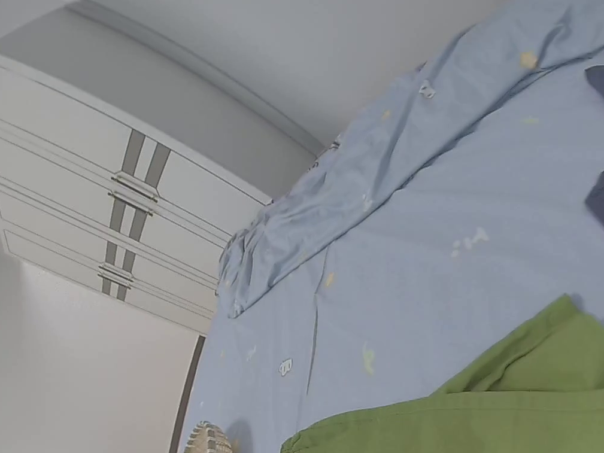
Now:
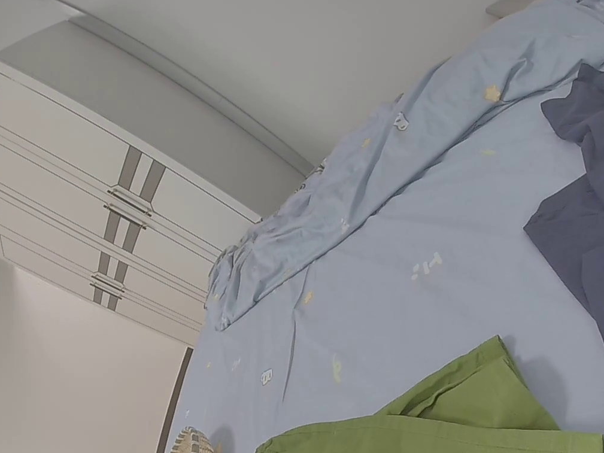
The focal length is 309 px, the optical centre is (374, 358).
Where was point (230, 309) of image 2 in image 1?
[243, 295]
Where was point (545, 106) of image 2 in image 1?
[590, 73]
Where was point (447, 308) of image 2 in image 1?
[499, 290]
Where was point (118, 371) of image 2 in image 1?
[130, 362]
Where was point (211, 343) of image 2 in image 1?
[223, 332]
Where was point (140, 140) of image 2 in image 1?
[143, 123]
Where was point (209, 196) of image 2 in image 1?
[217, 179]
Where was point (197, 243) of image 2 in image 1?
[206, 229]
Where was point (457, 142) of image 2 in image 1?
[492, 110]
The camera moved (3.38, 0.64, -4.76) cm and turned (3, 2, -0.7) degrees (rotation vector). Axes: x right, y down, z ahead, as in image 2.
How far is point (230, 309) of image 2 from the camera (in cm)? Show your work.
In image 1: (243, 295)
Lens distortion: too large to triangulate
Depth by eye ≈ 96.8 cm
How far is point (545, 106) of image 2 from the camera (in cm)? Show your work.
In image 1: (590, 73)
Lens distortion: too large to triangulate
Depth by eye ≈ 34.6 cm
